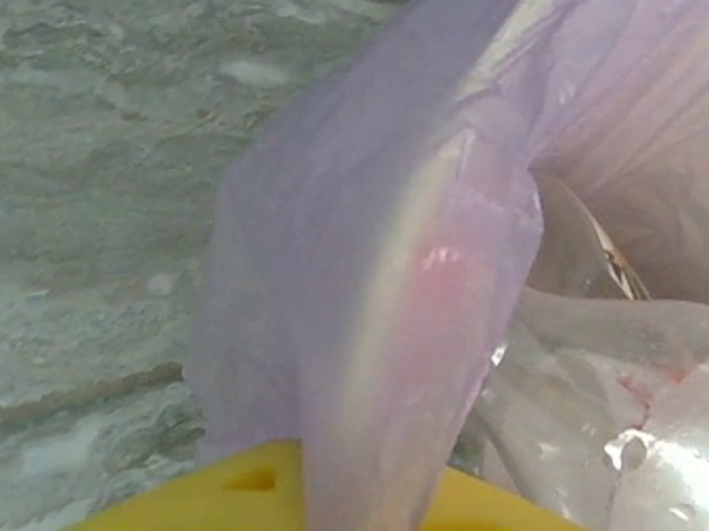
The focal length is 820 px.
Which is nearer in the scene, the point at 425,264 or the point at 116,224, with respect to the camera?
the point at 425,264

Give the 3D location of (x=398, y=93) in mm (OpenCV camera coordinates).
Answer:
(5, -20, 93)

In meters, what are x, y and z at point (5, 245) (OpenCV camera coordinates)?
(-0.157, -0.009, 0.362)

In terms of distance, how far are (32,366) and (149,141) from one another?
115 mm

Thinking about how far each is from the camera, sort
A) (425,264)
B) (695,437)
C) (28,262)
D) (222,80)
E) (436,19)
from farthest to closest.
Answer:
(222,80) > (28,262) > (695,437) > (436,19) > (425,264)

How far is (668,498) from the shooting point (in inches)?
5.96

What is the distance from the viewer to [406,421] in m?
0.07

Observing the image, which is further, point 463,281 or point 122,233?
point 122,233

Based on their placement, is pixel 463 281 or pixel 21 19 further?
pixel 21 19

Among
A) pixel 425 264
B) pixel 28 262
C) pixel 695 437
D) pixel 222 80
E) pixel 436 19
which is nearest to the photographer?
pixel 425 264

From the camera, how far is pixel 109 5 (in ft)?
1.28

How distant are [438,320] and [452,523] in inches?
0.68

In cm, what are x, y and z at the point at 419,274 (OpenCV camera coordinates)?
(0.6, 0.1, 7.7)

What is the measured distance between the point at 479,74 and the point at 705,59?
0.10m

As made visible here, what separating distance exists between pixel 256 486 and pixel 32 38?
357 millimetres

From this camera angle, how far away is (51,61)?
1.246 feet

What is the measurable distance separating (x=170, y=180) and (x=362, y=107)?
0.30m

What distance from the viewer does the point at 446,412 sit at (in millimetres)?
73

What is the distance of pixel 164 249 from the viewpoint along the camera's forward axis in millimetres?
377

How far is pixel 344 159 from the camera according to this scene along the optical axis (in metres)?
0.09

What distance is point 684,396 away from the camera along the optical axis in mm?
155

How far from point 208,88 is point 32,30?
3.53 inches

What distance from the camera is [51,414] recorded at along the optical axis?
35.5 centimetres
